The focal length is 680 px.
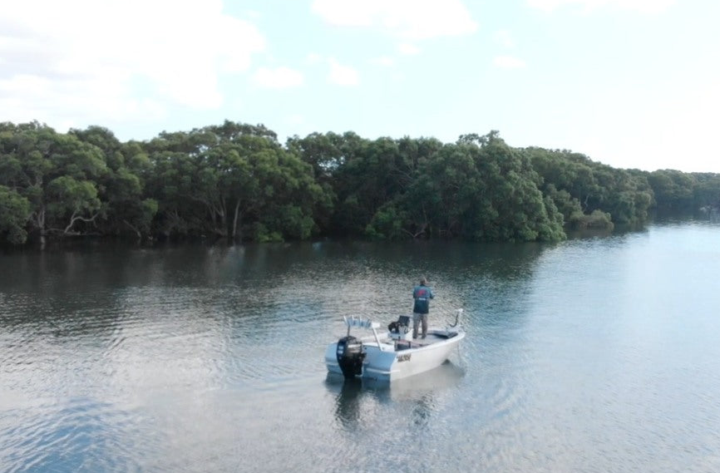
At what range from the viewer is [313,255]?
209 ft

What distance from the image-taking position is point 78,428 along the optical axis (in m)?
20.0

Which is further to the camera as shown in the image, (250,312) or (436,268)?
(436,268)

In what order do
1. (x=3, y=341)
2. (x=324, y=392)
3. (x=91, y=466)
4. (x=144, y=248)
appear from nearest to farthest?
(x=91, y=466)
(x=324, y=392)
(x=3, y=341)
(x=144, y=248)

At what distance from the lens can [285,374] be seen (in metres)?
25.2

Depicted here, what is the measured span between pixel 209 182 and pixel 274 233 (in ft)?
30.8

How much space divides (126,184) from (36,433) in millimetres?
59470

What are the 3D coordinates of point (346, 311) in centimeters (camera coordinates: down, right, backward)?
(407, -74, -3691)

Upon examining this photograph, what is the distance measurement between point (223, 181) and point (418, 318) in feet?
172

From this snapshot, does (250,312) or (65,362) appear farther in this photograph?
(250,312)

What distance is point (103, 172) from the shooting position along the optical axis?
73.8m

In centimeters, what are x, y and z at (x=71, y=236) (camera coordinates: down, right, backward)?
(-1, -3294, -7785)

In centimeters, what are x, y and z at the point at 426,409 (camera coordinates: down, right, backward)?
(568, 218, -2232)

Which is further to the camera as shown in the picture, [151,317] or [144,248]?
[144,248]

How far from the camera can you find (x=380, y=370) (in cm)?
2449

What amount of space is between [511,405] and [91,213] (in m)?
65.0

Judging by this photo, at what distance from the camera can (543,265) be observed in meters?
57.8

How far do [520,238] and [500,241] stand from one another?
2503mm

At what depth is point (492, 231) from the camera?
79.4 m

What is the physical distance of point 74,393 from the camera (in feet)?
75.0

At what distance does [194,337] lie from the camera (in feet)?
100

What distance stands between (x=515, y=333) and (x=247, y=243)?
1852 inches

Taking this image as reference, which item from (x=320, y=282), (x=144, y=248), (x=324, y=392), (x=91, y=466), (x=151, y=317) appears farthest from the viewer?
(x=144, y=248)
